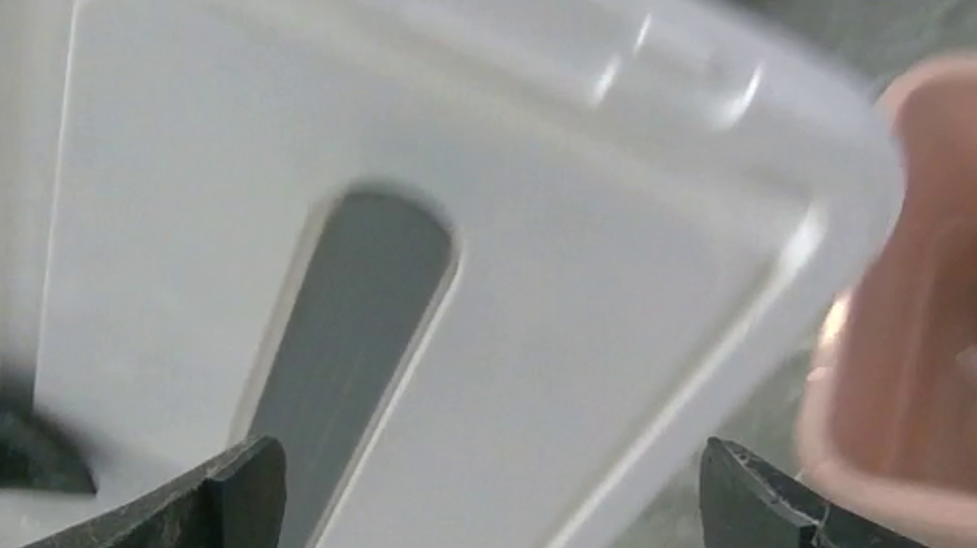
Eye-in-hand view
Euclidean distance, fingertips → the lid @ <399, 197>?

Approx. 0.072m

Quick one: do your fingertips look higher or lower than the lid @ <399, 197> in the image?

Lower

